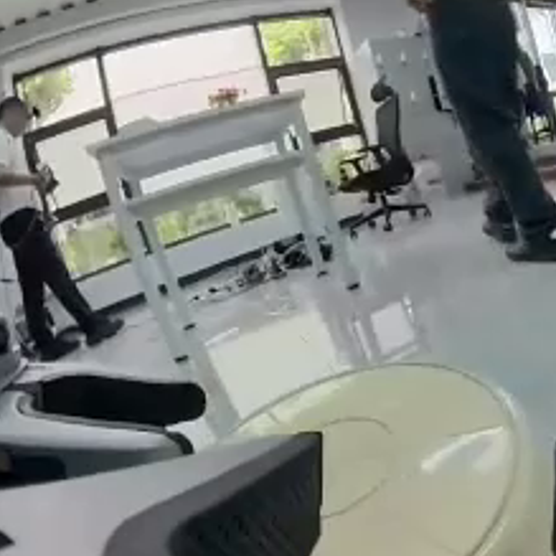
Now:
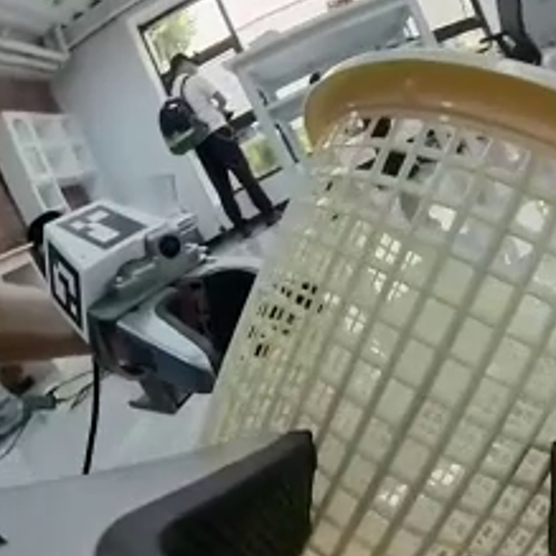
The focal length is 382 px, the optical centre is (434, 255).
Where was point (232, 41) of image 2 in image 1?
[104, 112]
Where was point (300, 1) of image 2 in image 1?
[181, 83]
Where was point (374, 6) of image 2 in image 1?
[260, 109]
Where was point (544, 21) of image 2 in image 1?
[418, 136]
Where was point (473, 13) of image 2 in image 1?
[352, 121]
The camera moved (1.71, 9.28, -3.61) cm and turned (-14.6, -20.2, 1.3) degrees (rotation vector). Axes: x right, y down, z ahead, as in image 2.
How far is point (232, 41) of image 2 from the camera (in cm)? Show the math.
Match in image 1: (104, 112)
Lens distortion: too large to triangulate
Depth by eye ≈ 354.3 cm
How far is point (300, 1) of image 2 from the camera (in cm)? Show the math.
Match in image 1: (181, 83)
Lens distortion: too large to triangulate
Depth by eye ≈ 359.8 cm
